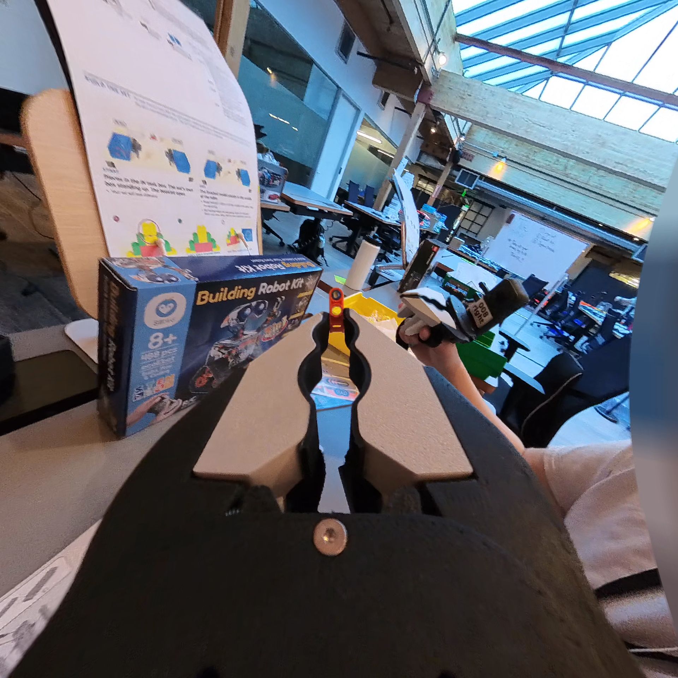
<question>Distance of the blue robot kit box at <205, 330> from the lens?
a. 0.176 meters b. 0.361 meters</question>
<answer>b.</answer>
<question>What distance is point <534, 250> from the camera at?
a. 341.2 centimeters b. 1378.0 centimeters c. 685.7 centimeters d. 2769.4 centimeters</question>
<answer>a.</answer>
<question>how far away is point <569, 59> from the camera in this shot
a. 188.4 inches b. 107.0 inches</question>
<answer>a.</answer>
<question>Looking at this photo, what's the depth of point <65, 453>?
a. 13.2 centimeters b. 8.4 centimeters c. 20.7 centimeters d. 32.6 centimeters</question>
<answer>d.</answer>
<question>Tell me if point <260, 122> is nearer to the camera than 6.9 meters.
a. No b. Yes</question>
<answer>b.</answer>
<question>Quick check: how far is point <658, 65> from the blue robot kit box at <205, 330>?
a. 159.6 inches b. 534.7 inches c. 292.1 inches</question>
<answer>c.</answer>
